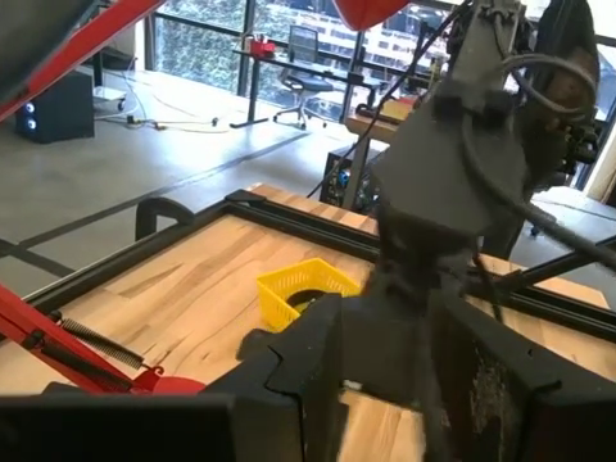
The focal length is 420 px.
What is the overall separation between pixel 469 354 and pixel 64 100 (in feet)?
12.855

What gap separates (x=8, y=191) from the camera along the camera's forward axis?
8.493 ft

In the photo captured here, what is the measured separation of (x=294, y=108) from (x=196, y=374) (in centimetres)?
469.0

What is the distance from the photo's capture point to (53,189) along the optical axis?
8.847ft

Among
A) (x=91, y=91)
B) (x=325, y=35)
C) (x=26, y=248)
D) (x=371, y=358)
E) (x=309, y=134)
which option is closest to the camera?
(x=371, y=358)

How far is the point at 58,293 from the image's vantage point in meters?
0.510

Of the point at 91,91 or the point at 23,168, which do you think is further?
the point at 91,91

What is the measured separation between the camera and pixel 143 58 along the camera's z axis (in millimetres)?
5331

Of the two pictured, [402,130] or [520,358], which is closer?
[520,358]

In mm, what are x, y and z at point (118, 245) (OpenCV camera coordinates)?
(-969, 77, 2252)

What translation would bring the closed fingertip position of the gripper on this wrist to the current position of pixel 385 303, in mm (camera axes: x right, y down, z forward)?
(16, 15, 91)

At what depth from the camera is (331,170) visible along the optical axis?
2588 millimetres

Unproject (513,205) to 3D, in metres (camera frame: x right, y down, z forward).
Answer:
(0.084, -0.010, 0.162)

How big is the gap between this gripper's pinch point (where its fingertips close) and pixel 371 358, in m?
0.078

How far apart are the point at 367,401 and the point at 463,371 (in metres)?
0.398

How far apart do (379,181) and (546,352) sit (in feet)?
0.395

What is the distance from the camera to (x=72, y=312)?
50.4cm

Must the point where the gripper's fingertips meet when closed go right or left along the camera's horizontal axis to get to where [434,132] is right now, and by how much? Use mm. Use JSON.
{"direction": "right", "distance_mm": 36}

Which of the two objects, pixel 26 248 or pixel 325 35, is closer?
pixel 26 248

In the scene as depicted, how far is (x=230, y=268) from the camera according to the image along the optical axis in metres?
0.639

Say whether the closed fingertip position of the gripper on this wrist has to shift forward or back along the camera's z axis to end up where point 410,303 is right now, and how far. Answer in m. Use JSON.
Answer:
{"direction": "forward", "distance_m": 0.098}

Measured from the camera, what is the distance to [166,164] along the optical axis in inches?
132.97

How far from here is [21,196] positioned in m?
2.551

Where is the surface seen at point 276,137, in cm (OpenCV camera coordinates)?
(-32.9, -101.6, 461.0)

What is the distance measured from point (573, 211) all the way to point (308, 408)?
13.870ft

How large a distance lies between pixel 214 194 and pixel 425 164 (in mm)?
2944

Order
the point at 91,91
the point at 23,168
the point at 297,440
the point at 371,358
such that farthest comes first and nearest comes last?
the point at 91,91, the point at 23,168, the point at 371,358, the point at 297,440
